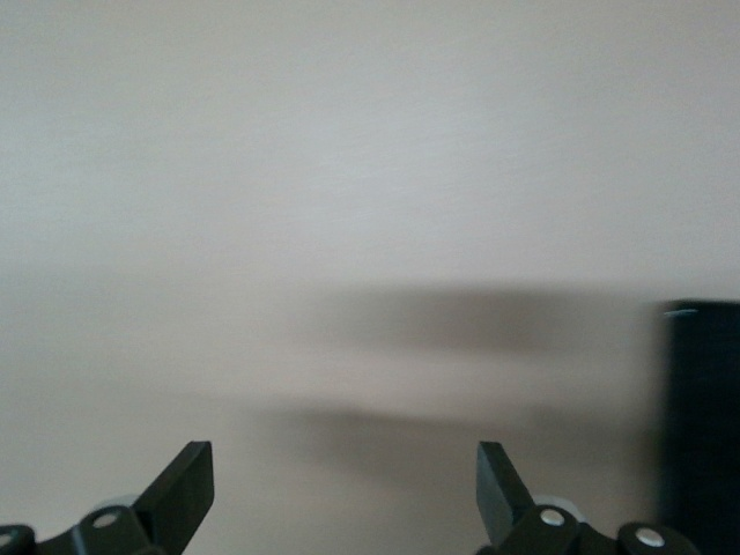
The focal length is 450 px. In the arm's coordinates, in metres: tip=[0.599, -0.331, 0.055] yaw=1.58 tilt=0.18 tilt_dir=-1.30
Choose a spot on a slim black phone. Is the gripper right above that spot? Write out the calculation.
Slim black phone: at (700, 457)
Spot straight below the gripper: (374, 389)
Gap right in the image ≈ 0.147 m
Gap up in the image ≈ -0.022 m
Image right, in the arm's axes = (cos(yaw), sin(yaw)) = (cos(1.58), sin(1.58)) = (-0.009, 1.000)
Image up, in the arm's axes = (-sin(yaw), cos(yaw)) = (-1.000, -0.009)
Move = gap right × image right + gap up × image up = 0.147 × (-0.009, 1.000) + (-0.022) × (-1.000, -0.009) = (0.021, 0.147) m
Target = tip + move = (0.599, -0.331) + (0.021, 0.147) = (0.620, -0.184) m
Distance to move = √(0.021² + 0.147²) = 0.148 m
Lined up (within 0.02 m)? 0.148 ≥ 0.02, so no
